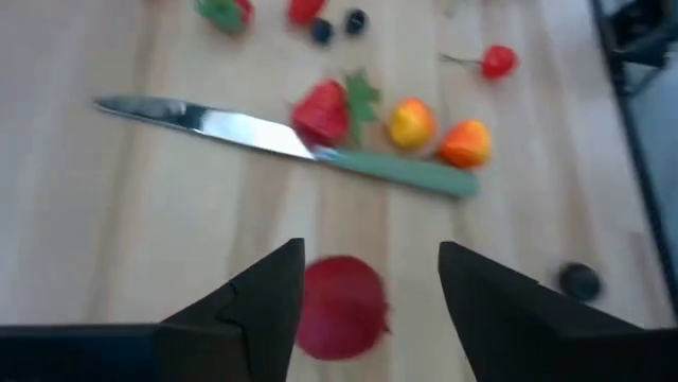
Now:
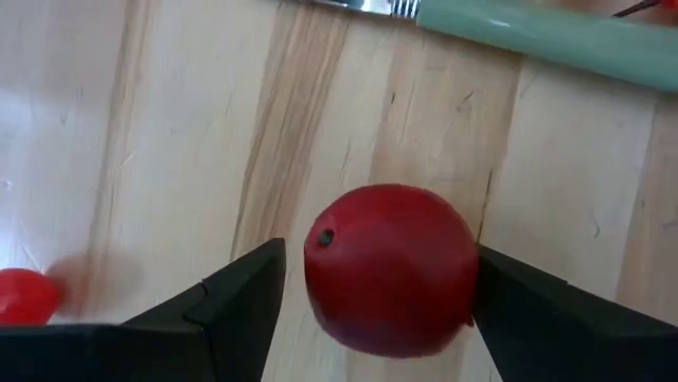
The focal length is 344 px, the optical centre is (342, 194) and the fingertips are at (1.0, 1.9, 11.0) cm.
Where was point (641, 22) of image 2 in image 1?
[436, 164]
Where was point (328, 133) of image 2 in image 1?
[287, 225]
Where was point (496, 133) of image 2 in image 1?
[380, 222]
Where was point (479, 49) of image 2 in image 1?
[364, 177]
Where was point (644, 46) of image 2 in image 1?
[440, 174]
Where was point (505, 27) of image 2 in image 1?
[376, 166]
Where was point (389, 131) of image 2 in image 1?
[323, 222]
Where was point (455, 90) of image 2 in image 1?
[356, 199]
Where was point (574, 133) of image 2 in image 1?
[419, 219]
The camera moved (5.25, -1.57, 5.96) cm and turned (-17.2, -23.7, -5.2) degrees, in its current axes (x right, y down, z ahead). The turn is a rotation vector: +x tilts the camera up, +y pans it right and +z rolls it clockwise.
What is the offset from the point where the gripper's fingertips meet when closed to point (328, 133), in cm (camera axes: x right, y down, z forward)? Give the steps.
Same point in image 1: (287, 225)
Lens distortion: small
Without the rotation = (287, 225) rotated by (17.2, 23.7, 5.2) degrees = (435, 120)
Disparity in x = 435 - 328 = 107 px
Pixels from centre = 435 - 342 = 93 px
Depth = (focal length * move right - pixels from centre * move ahead) / disparity = (344 * 5.25 - 93 * 5.96) / 107 = (1806 - 554.28) / 107 = 1251.72 / 107 = 11.7 cm
Right of the camera = (x - centre x) * depth / focal length = (328 - 342) * 11.7 / 344 = -0.5 cm
Down from the camera = (y - centre y) * depth / focal length = (133 - 194) * 11.7 / 344 = -2.1 cm
From the fingertips = (right, down, depth) - fingertips = (-0.5, -2.1, 11.7) - (1.0, 1.9, 11.0) = (-1.5, -4.0, 0.7) cm
If I closed now, would that point be between the fingertips? no
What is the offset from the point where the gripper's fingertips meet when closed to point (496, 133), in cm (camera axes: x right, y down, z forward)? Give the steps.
Same point in image 1: (380, 222)
Lens distortion: small
Without the rotation = (380, 222) rotated by (17.2, 23.7, 5.2) degrees = (546, 124)
Disparity in x = 546 - 496 = 50 px
Pixels from centre = 546 - 342 = 204 px
Depth = (focal length * move right - pixels from centre * move ahead) / disparity = (344 * 5.25 - 204 * 5.96) / 50 = (1806 - 1215.84) / 50 = 590.16 / 50 = 11.8 cm
Right of the camera = (x - centre x) * depth / focal length = (496 - 342) * 11.8 / 344 = 5.3 cm
Down from the camera = (y - centre y) * depth / focal length = (133 - 194) * 11.8 / 344 = -2.1 cm
From the fingertips = (right, down, depth) - fingertips = (5.3, -2.1, 11.8) - (1.0, 1.9, 11.0) = (4.3, -4.0, 0.8) cm
If I closed now, would that point be between the fingertips? no
